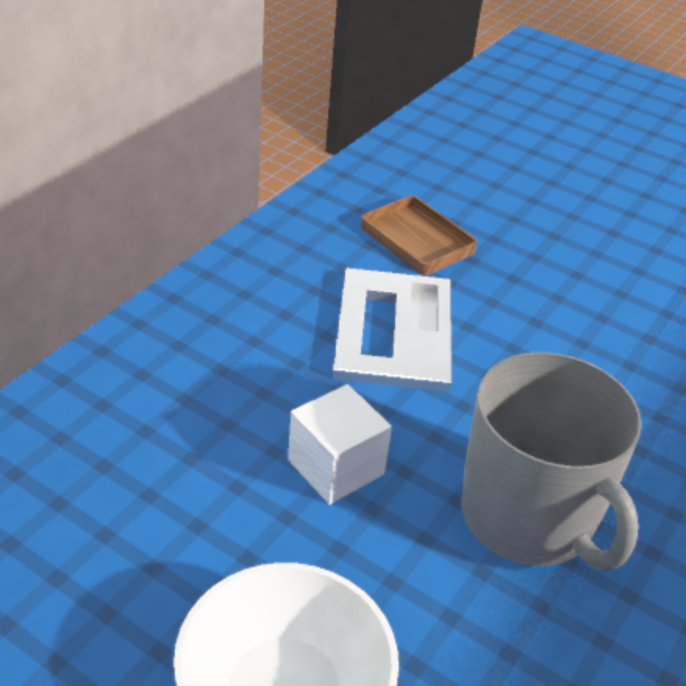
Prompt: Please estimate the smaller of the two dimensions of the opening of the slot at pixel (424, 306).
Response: 19mm

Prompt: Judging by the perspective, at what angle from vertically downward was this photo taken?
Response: 49 deg

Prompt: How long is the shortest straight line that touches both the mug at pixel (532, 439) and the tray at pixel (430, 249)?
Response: 180mm

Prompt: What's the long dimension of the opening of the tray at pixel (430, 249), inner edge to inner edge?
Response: 71mm

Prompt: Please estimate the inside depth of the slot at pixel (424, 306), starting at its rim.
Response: 7mm

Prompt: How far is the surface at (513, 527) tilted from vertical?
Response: 4 deg

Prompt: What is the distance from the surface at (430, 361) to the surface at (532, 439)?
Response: 92mm

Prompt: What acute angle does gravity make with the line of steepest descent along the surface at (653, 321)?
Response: 90 deg

